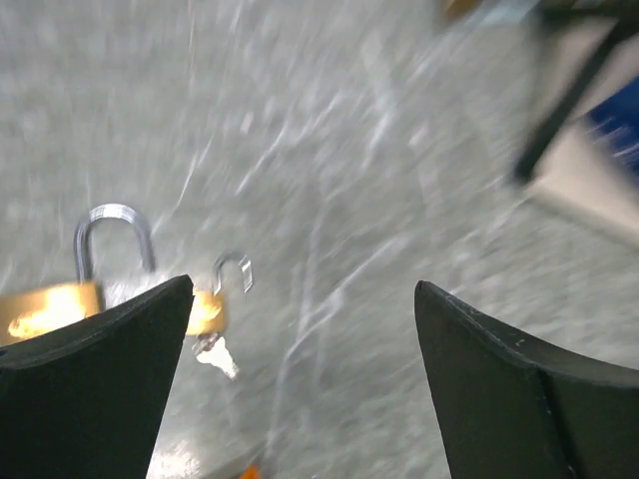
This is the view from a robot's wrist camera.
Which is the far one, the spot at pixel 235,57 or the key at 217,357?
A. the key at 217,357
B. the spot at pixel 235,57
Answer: B
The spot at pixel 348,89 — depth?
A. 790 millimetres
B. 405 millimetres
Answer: B
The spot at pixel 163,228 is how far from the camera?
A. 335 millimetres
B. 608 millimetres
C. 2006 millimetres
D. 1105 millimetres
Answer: A
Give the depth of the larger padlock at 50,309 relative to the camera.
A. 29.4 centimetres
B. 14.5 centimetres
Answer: A
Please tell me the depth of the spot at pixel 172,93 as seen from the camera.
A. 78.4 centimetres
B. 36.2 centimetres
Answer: B
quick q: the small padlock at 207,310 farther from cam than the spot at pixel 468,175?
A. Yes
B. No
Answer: B
